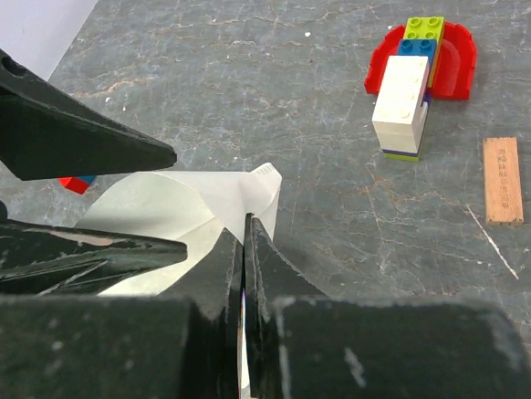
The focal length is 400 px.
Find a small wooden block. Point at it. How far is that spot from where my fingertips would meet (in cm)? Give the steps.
Where the fingertips would meet: at (244, 225), depth: about 15.0 cm
Small wooden block: at (502, 161), depth: about 32.9 cm
Ahead = object depth - fingertip depth = 32.9 - 15.0 = 17.9 cm
Right of the fingertips: about 21.4 cm
Down from the fingertips: about -3.4 cm
Distance = sqrt(ahead^2 + right^2 + down^2) = sqrt(17.9^2 + 21.4^2 + (-3.4)^2) = 28.1 cm
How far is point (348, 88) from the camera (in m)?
0.434
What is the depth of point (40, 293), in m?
0.148
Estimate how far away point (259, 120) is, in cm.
47.2
